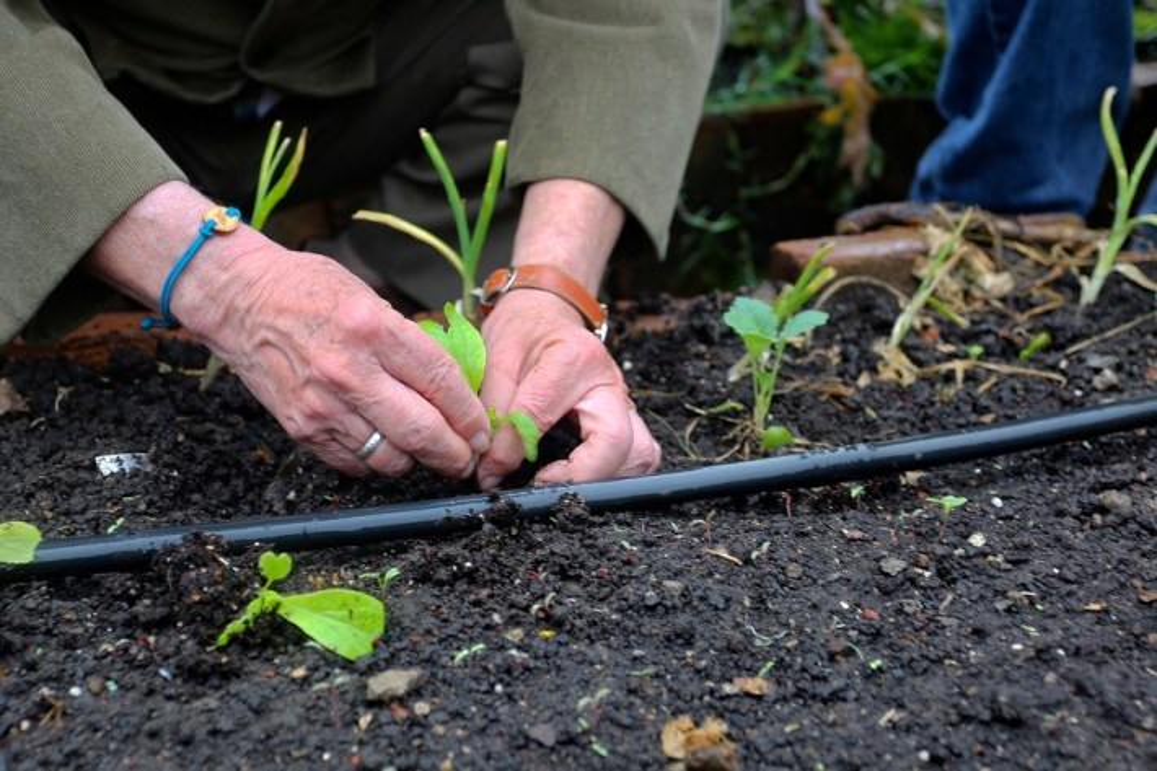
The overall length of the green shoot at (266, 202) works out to 5.2 inches.
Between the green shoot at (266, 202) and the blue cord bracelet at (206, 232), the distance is 2.9 inches.
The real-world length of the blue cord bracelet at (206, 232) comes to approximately 2.5 inches.
